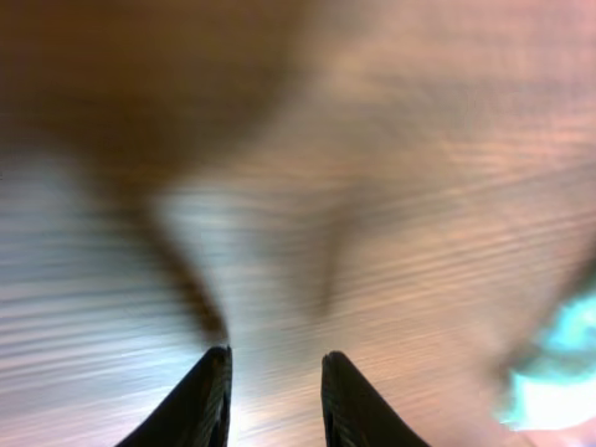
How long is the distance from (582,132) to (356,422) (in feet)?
0.25

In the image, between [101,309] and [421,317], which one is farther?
[421,317]

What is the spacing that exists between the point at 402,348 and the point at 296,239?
0.07 metres

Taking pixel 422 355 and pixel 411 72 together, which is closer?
pixel 411 72

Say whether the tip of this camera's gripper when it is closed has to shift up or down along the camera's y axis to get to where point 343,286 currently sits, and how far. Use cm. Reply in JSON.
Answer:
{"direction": "up", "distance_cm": 2.0}

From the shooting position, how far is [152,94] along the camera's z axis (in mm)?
52

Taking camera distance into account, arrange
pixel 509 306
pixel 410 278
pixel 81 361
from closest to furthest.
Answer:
1. pixel 81 361
2. pixel 410 278
3. pixel 509 306

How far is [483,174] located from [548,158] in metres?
0.02

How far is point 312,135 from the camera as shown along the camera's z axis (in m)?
0.07

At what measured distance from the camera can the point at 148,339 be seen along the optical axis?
0.280ft

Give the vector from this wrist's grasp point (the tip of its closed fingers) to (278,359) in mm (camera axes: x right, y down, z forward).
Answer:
(0, 3, 15)

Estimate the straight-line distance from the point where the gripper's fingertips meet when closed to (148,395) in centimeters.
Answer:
3.5

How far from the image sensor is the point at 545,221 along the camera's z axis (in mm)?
107

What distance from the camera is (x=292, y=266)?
8.5 centimetres

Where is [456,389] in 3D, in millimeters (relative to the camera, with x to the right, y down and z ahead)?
(67, 70, 174)

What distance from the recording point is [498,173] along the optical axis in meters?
0.09

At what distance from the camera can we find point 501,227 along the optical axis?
103mm

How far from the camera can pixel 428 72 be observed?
0.07 m

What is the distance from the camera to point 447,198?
0.288ft

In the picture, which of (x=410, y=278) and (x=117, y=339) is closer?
(x=117, y=339)

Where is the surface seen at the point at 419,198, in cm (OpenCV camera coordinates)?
(2.5, -0.5, 8.5)

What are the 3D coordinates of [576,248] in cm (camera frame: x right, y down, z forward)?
(8.3, 0.8, 12.3)

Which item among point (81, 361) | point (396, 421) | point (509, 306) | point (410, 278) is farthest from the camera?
point (509, 306)

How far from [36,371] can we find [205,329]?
0.04m

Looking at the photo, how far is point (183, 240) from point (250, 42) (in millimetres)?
35

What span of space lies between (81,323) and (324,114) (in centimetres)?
6.0

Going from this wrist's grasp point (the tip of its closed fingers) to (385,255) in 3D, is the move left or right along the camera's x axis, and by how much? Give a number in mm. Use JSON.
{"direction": "right", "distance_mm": 25}
